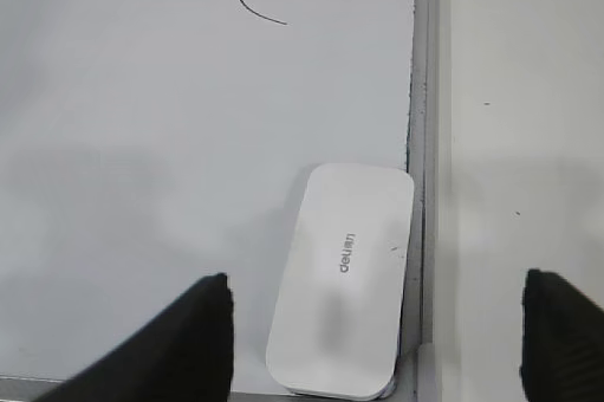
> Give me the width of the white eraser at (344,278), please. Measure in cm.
6.4 centimetres
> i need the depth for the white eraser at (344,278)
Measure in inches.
12.1 inches
